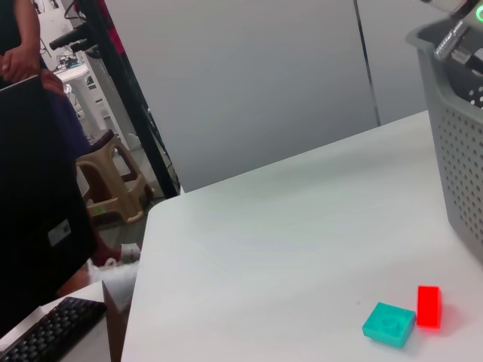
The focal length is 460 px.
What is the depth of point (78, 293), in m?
0.949
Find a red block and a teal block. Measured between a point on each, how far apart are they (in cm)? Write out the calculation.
Red block: pixel (428, 318), depth ≈ 35.5 cm
Teal block: pixel (389, 324), depth ≈ 35.9 cm
Gap in the image plane ≈ 2.9 cm
Depth gap = 35.9 - 35.5 = 0.4 cm
Straight-line distance = √(gap in the image plane² + depth gap²) = √(2.9² + 0.4²) = 2.9 cm
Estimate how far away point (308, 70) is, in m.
0.773
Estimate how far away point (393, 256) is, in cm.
44.4
